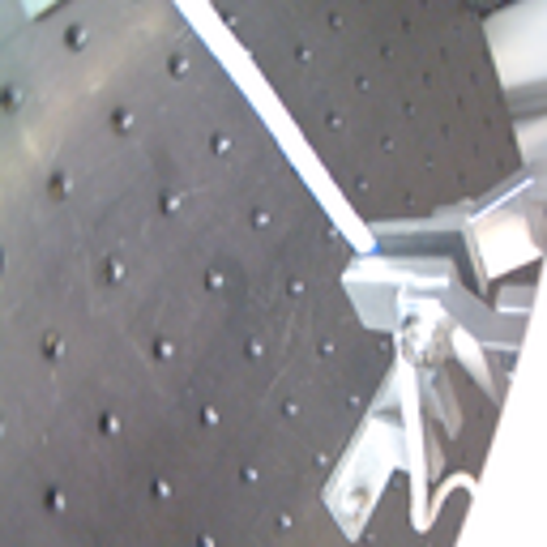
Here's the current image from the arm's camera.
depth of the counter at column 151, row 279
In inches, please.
The camera is 5.4 in from the counter at column 151, row 279.
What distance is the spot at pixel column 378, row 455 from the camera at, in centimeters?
19.5 cm or so.
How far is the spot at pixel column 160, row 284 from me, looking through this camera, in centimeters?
Roughly 13.9 cm.
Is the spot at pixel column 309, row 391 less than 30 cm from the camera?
yep
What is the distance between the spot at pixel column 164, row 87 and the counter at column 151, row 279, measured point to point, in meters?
That's roughly 0.047 m.
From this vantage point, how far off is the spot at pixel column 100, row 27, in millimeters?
Close to 125 mm.
